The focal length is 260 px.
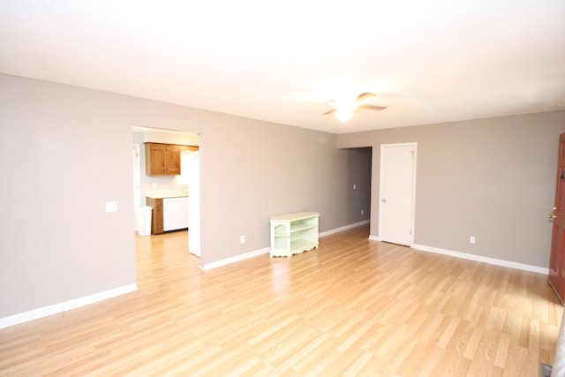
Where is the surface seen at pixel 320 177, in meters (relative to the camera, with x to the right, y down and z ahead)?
(0.89, -0.27, 6.12)

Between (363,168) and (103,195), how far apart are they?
20.4 feet

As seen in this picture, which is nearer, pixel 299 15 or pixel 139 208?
pixel 299 15

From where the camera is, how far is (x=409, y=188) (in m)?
5.41

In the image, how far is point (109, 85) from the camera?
2.86m

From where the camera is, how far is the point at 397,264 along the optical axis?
4430 millimetres

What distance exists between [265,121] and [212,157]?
1.30 m

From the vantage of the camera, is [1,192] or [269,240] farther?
[269,240]

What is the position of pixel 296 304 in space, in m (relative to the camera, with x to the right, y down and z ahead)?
(0.16, 1.35, 3.09)

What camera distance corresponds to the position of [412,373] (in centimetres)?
205

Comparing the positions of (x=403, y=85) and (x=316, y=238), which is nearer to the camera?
(x=403, y=85)

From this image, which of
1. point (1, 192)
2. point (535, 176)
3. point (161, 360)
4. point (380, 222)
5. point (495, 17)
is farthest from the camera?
point (380, 222)

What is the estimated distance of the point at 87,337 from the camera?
96.6 inches

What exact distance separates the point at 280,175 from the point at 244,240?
1.44 m

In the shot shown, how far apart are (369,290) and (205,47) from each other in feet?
10.8

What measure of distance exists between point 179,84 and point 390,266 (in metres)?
4.03

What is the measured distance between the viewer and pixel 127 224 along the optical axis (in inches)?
132

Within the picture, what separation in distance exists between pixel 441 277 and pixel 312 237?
235cm

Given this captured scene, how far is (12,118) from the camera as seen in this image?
8.43ft

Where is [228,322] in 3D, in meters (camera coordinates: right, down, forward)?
(-0.56, 1.37, 2.71)

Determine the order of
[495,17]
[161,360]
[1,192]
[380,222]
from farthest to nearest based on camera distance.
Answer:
[380,222] → [1,192] → [161,360] → [495,17]

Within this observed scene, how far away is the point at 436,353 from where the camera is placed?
227cm

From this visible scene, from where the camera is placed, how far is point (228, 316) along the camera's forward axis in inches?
111
